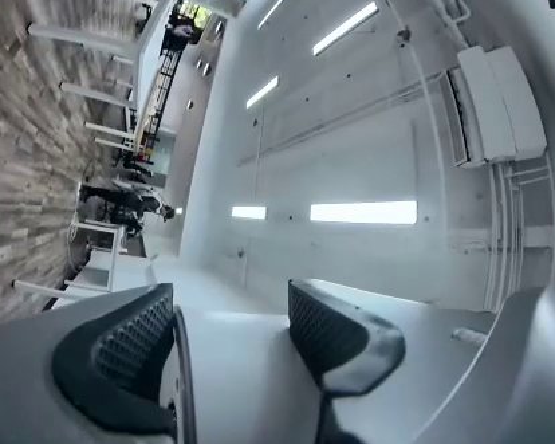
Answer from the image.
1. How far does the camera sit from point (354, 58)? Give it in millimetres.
Maybe 2732 millimetres.
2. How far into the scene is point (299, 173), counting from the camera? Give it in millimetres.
Around 3414 millimetres.
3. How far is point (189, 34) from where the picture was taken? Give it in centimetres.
Point (189, 34) sits about 215.9 centimetres away.
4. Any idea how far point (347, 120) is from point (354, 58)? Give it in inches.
Close to 51.4 inches.
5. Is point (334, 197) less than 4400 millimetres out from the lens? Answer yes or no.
yes
